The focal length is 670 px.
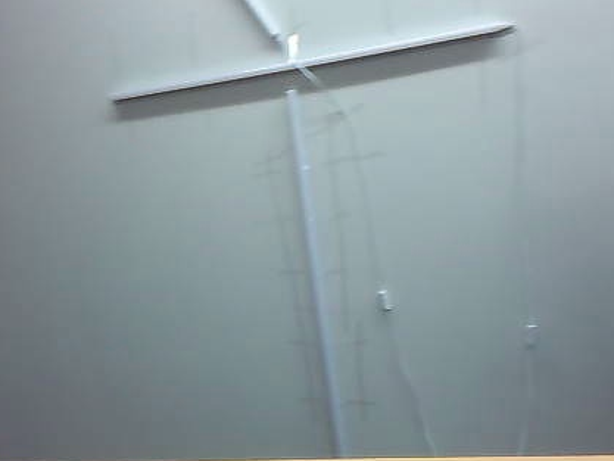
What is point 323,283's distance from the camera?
2.075 metres

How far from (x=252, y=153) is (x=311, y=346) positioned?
632 millimetres

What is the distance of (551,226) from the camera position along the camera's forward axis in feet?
6.090

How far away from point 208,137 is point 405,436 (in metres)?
1.121

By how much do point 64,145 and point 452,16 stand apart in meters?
1.275

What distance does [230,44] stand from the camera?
6.708 ft

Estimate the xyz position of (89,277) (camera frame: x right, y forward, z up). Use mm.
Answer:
(-733, 2274, -160)

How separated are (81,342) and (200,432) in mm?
516

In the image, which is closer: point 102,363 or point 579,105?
point 579,105

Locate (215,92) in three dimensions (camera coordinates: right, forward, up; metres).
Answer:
(-0.277, 2.082, 0.419)

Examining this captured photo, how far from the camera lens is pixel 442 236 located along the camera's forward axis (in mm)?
1949

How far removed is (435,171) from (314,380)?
0.763m

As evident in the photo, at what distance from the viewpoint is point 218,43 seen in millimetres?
2054

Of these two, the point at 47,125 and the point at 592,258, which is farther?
the point at 47,125

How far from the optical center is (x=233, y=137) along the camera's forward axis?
82.14 inches

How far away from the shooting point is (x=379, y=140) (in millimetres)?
1968

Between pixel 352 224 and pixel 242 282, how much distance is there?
1.348 ft

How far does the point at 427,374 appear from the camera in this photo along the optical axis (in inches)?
79.35

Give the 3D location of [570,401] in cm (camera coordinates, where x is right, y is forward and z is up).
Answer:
(76.4, 189.9, -49.5)

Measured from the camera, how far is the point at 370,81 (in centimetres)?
195.3

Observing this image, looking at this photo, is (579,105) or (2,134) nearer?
(579,105)
